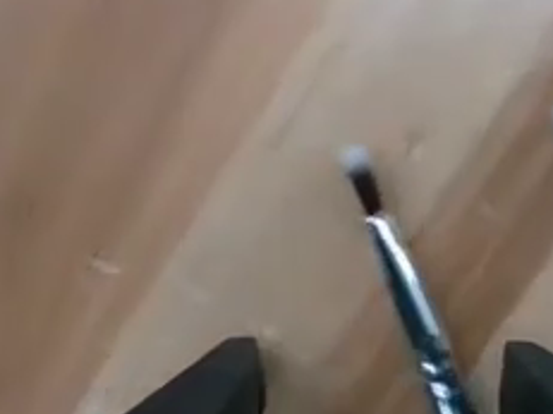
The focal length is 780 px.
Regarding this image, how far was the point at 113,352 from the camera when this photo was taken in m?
0.098

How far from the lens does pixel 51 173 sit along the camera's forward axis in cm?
9.5

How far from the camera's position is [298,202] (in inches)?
3.68

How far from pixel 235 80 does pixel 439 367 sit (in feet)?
0.140

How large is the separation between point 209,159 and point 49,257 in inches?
0.93

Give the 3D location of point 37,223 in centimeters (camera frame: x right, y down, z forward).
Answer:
(-2.9, 0.2, 9.6)

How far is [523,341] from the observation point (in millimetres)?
95

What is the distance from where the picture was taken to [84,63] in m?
0.093

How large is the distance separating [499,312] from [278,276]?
0.027 meters

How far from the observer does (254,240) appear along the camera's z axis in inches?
3.72

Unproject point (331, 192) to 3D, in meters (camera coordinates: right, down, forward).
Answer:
(0.007, -0.002, 0.093)

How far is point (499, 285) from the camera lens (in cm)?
9.3

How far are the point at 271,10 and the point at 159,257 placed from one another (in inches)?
1.27

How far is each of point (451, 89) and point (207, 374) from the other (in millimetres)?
44

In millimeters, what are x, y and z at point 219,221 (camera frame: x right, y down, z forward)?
(-7, 2, 95)

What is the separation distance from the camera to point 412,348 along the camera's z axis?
95 mm

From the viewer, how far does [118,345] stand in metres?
0.098

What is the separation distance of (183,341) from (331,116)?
0.033 meters
